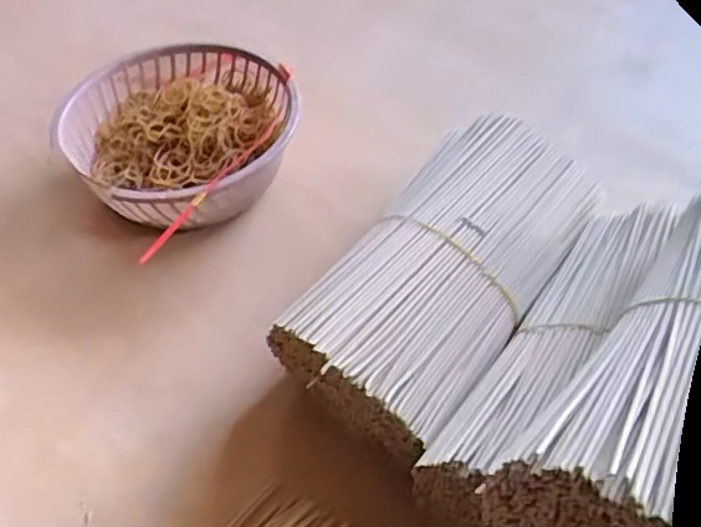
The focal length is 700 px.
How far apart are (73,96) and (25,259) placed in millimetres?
183

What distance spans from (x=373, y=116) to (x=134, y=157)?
0.290 metres

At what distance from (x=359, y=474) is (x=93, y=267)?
1.183 feet

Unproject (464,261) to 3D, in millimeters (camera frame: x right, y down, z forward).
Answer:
(94, -2, 576)

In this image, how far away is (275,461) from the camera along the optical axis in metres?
0.577

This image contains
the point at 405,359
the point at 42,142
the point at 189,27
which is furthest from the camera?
the point at 189,27

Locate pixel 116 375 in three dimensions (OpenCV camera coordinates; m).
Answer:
(-0.214, 0.103, 0.639)

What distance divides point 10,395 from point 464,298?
414mm

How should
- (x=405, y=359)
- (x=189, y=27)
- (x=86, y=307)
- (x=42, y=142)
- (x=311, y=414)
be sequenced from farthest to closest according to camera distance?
1. (x=189, y=27)
2. (x=42, y=142)
3. (x=86, y=307)
4. (x=311, y=414)
5. (x=405, y=359)

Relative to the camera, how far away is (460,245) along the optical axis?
58.2 cm

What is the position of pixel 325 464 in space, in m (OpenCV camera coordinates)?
(-0.021, 0.163, 0.569)

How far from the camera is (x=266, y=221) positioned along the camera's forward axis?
0.742 m

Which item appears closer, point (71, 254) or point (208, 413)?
point (208, 413)

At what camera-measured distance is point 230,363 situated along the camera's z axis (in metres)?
0.634

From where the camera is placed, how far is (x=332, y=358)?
1.661 ft

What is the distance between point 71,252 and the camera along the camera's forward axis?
74.5 cm

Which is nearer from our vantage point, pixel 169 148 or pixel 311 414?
pixel 311 414

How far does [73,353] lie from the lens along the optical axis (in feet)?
2.171

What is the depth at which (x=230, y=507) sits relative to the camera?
55.7 centimetres

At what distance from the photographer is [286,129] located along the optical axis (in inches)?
27.63

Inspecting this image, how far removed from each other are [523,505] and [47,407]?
0.429m

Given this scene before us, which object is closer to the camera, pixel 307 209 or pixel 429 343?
pixel 429 343

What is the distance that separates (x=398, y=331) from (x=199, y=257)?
0.271 meters
